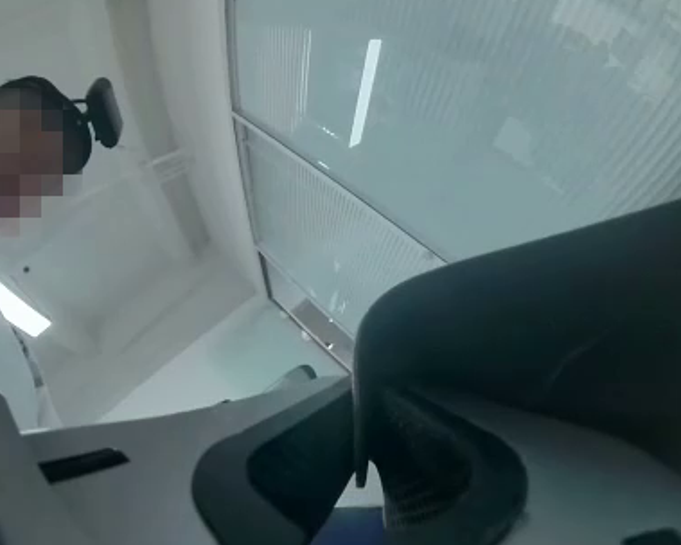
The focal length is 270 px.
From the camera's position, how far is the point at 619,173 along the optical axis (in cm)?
35.2

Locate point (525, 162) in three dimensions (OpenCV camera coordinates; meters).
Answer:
(0.412, -0.239, 0.492)

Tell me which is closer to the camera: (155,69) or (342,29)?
(342,29)

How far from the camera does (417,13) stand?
0.43 m

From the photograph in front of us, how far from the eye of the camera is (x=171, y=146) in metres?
1.95

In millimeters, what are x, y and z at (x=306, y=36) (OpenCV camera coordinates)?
(-126, -722, 662)

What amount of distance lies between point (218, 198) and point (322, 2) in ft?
5.42

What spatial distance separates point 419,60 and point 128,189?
2.37 meters

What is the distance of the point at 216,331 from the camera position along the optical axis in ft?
8.25

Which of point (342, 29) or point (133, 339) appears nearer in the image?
point (342, 29)

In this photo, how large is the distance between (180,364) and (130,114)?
2107 millimetres

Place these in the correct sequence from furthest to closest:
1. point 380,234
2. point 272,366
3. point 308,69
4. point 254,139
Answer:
point 272,366 > point 254,139 > point 380,234 > point 308,69

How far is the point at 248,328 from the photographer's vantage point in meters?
2.55

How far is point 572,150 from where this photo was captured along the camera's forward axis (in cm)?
40.2

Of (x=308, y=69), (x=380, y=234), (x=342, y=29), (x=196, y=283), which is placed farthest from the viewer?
(x=196, y=283)

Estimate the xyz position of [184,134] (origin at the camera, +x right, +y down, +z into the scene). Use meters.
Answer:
(-1.187, -0.988, 1.737)

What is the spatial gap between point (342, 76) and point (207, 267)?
2686mm

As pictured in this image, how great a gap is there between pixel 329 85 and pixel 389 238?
0.56 metres

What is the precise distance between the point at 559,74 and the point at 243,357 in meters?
2.69

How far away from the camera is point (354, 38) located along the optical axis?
1.877 ft

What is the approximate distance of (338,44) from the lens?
0.61 meters

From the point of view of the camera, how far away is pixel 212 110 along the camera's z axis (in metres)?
1.26

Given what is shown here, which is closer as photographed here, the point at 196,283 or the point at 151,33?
the point at 151,33
